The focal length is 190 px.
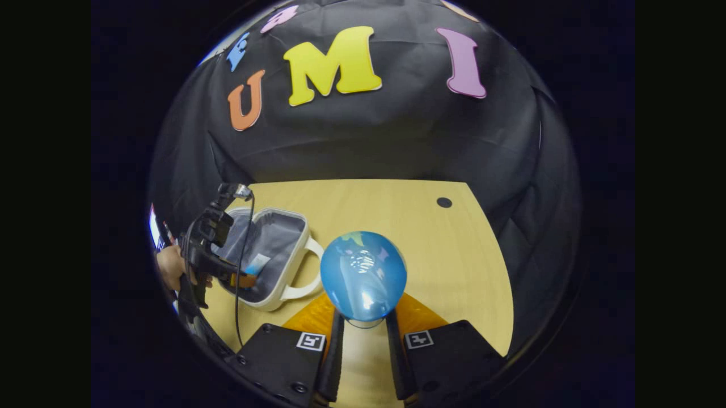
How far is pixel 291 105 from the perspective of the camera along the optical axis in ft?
1.840

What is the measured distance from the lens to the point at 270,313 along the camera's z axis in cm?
35.4

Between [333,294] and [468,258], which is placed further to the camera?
[468,258]

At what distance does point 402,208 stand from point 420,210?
57 millimetres

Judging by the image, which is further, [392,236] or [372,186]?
[372,186]

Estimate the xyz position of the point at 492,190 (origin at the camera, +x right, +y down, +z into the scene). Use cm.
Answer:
(59.2, -15.9, 69.6)

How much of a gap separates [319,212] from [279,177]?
42.5 centimetres

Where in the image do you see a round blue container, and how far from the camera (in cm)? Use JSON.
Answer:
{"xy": [363, 275], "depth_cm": 8.1}

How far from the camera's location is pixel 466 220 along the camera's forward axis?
1.682ft

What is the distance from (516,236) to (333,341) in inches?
46.27

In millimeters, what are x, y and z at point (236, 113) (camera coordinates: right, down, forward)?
(-617, -599, 603)

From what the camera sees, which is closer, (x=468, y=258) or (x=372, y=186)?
(x=468, y=258)

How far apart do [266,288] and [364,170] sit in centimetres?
61.0

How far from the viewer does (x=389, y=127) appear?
1.920 feet

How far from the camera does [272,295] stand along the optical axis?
318 mm

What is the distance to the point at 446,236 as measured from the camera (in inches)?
18.80

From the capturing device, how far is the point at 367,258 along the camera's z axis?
0.277ft

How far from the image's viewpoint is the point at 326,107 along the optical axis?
1.828 ft
